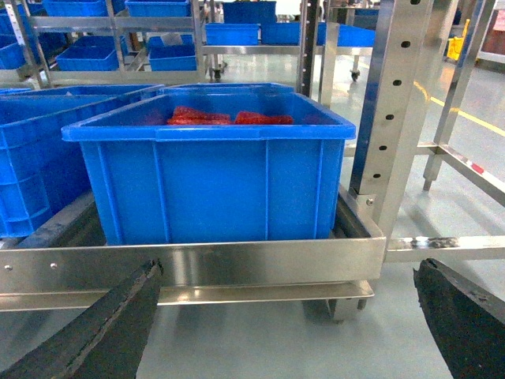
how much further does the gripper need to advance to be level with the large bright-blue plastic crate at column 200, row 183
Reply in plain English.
The along-axis distance from the fingertips to the large bright-blue plastic crate at column 200, row 183 works out to 27.4 centimetres.

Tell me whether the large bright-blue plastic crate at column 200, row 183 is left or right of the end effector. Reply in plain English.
Horizontally, the large bright-blue plastic crate at column 200, row 183 is offset from the gripper to the left.

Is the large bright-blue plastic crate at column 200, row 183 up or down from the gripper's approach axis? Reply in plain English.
In the gripper's frame, pointing straight at the large bright-blue plastic crate at column 200, row 183 requires the gripper to move down.

